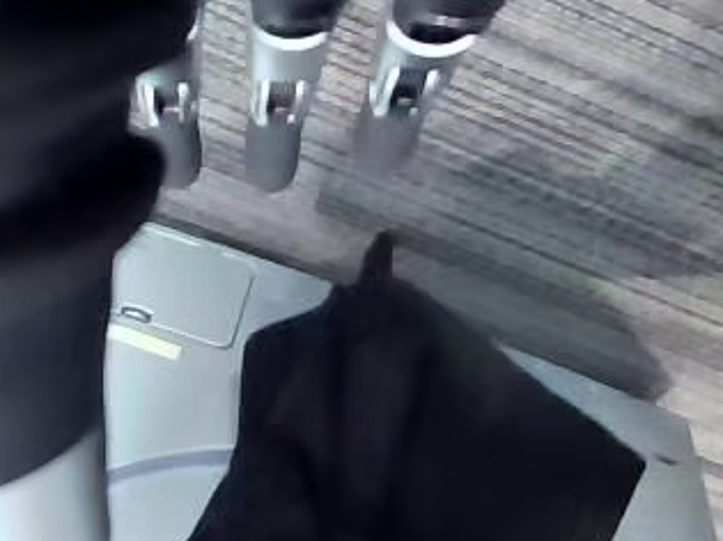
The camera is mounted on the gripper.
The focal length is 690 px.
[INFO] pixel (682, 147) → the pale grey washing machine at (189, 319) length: 342mm
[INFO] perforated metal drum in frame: no
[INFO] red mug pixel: not in frame
